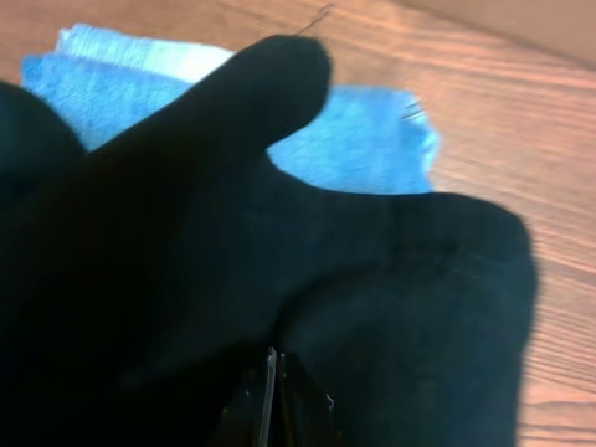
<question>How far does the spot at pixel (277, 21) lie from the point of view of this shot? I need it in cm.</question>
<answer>The spot at pixel (277, 21) sits about 31 cm away.</answer>
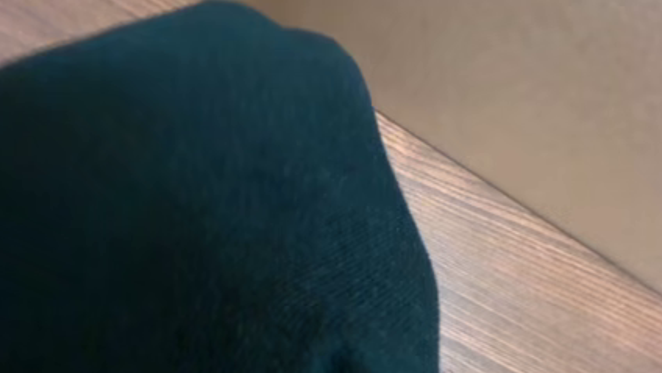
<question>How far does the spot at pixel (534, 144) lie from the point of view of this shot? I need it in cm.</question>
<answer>The spot at pixel (534, 144) sits about 43 cm away.</answer>
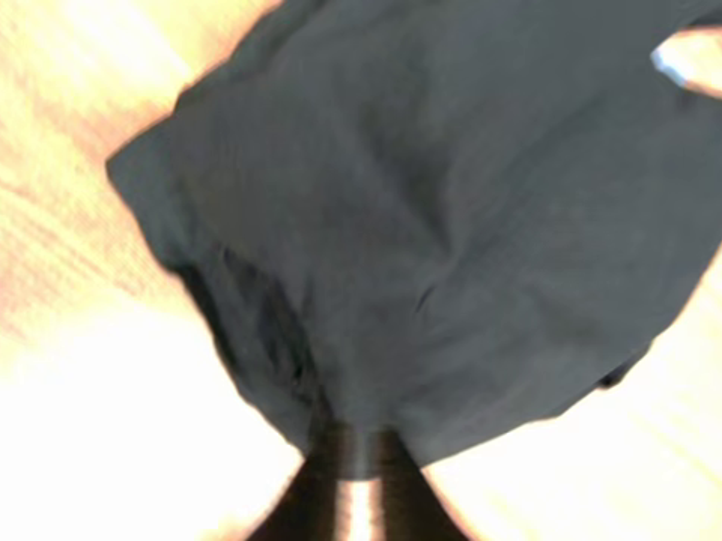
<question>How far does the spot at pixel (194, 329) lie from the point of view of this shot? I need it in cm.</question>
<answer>The spot at pixel (194, 329) sits about 40 cm away.</answer>
